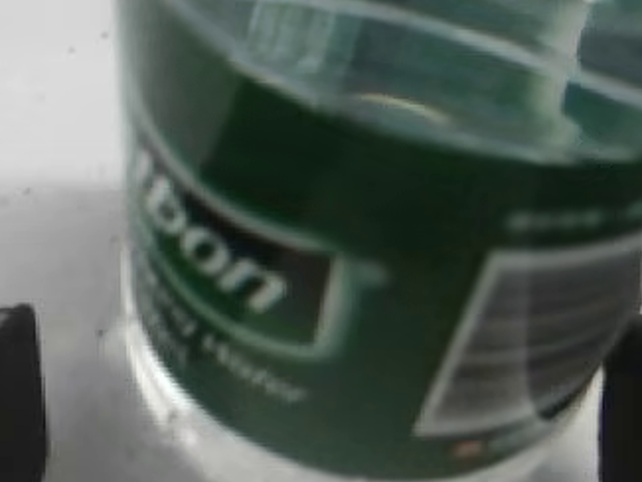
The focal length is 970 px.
Q: Need depth of the spot at pixel x=89, y=93 from the camera. Use millimetres.
A: 141 mm
Q: How far is it from the spot at pixel x=74, y=309 over to the spot at pixel x=101, y=364 in millimetres?
A: 8 mm
Q: Between the spot at pixel x=113, y=417 and the spot at pixel x=68, y=133, what's closest to the camera?
A: the spot at pixel x=113, y=417
Q: Based on this photo, what's the distance between the spot at pixel x=68, y=133 and the spot at pixel x=160, y=475 in millimetres?
A: 50 mm
